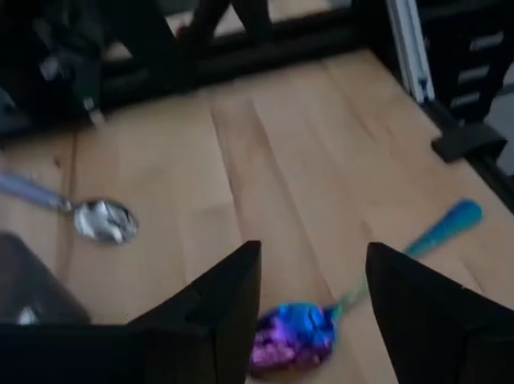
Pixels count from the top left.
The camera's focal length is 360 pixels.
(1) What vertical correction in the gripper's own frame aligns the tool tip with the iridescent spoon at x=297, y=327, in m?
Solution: 0.081 meters down
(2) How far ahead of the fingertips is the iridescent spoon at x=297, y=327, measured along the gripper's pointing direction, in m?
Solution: 0.068 meters
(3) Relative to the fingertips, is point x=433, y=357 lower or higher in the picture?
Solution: lower
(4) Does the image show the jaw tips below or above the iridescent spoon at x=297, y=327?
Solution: above
